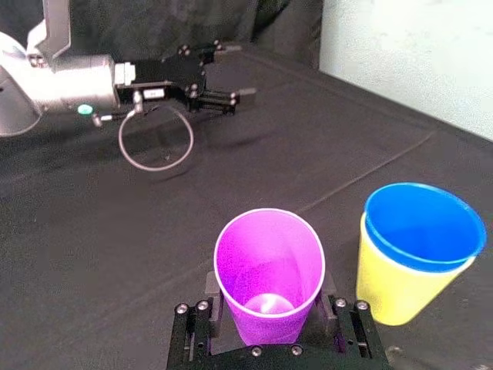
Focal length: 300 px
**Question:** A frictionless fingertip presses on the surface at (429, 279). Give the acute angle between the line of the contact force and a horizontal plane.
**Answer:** 6°

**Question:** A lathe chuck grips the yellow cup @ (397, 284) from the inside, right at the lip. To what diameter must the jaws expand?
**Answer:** 0.058 m

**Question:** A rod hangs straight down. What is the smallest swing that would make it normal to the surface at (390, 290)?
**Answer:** 82°

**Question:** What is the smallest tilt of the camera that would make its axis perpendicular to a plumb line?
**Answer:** 41°

